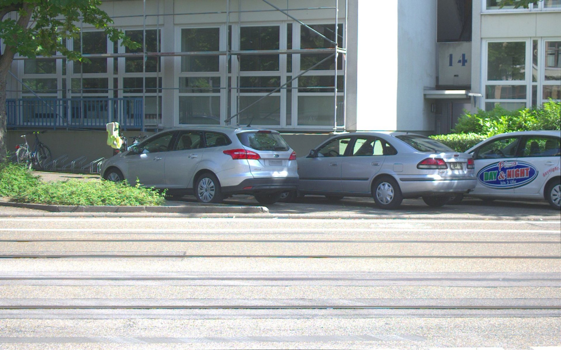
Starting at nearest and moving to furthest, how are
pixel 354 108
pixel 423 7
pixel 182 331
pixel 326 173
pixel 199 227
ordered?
1. pixel 182 331
2. pixel 199 227
3. pixel 326 173
4. pixel 354 108
5. pixel 423 7

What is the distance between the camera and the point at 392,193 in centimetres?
1817

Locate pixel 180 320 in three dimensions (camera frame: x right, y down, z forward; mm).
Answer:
(-766, 1158, 7820)

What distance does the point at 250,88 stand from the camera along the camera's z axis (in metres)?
32.3

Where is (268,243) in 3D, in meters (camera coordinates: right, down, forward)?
(-0.13, 0.91, 12.65)

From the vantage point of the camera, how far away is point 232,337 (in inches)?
286

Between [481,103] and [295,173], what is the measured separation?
1515 centimetres

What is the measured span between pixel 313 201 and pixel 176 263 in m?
9.92

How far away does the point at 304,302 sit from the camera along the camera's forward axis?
28.2 feet

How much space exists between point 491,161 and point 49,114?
13988 millimetres

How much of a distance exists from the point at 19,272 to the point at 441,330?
453 cm

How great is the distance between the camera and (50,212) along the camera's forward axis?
652 inches

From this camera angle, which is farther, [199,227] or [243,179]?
[243,179]

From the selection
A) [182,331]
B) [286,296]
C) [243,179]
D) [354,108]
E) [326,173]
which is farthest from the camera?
[354,108]

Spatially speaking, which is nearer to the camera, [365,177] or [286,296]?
[286,296]

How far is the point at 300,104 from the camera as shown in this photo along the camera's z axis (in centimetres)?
2704

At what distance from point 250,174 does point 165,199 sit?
157 centimetres

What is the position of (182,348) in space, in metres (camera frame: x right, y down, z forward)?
(-0.68, 1.24, 7.04)

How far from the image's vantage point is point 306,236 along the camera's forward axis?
44.0 ft

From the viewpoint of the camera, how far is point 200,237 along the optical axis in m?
13.2

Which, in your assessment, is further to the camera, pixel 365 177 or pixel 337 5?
pixel 337 5

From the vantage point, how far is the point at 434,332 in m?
7.48

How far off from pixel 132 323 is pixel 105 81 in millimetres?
27029
